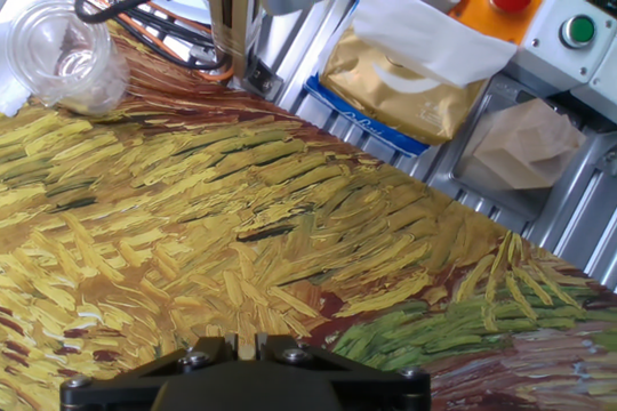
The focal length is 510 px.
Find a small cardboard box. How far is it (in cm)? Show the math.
Location: (531, 143)
Opposite edges: (498, 175), (553, 110)
Size in the image = √((553 − 498)² + (175 − 110)²) = 85 px
Real size ≈ 8.3 cm
Depth = focal length × real size / size in the image = 510 × 8.3 / 85 = 49.8 cm
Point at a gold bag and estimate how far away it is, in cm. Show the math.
Location: (419, 106)
Opposite edges: (328, 61), (466, 117)
Size in the image = √((466 − 328)² + (117 − 61)²) = 149 px
Real size ≈ 13.4 cm
Depth = focal length × real size / size in the image = 510 × 13.4 / 149 = 45.9 cm
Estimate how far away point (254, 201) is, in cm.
54.1
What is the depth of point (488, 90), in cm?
54.8
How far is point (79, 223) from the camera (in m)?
0.531
